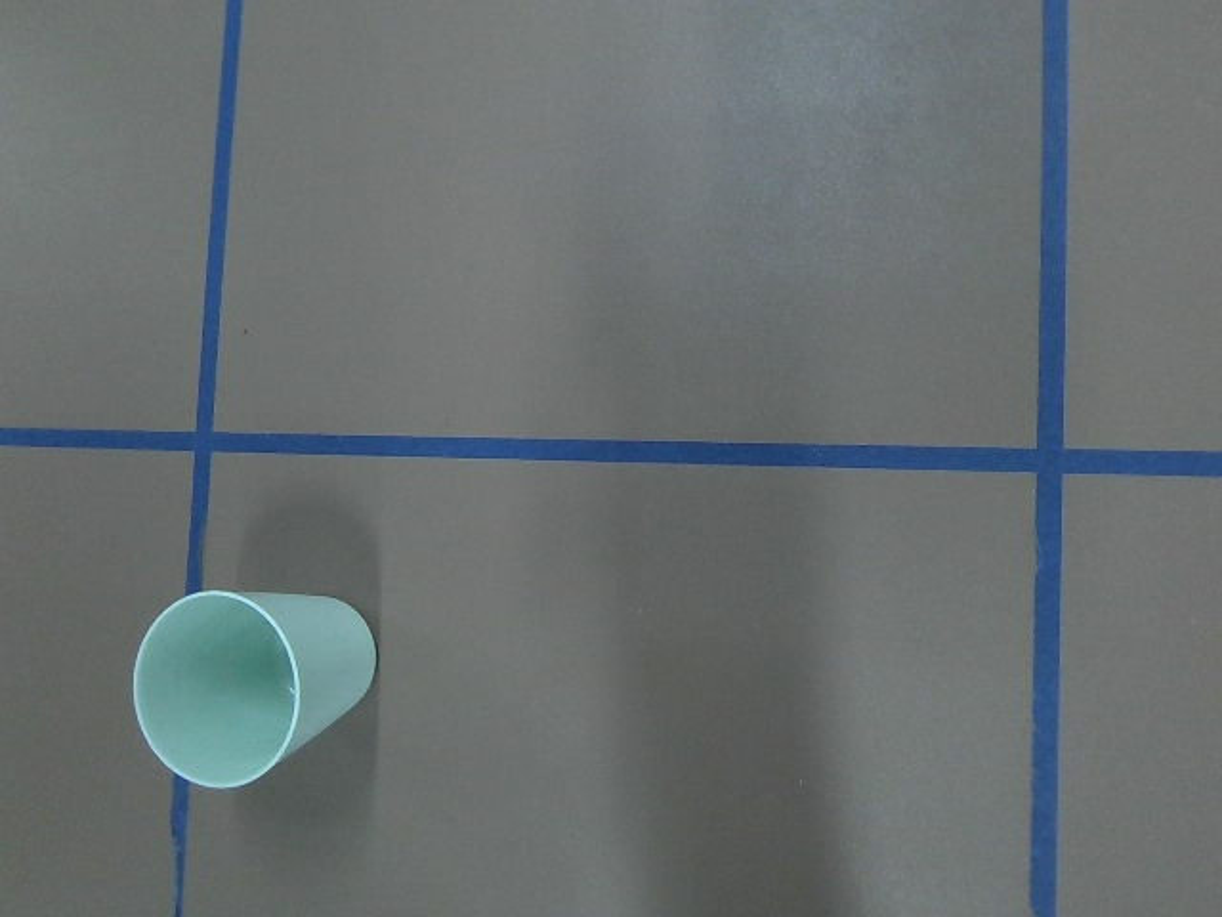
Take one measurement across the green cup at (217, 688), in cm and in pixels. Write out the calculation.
Actual size ≈ 9.8 cm
Opposite edges: (134, 688), (367, 688)
Apparent size = 367 − 134 = 233 px
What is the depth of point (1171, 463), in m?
0.36
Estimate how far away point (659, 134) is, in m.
0.41
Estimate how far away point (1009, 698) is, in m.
0.37
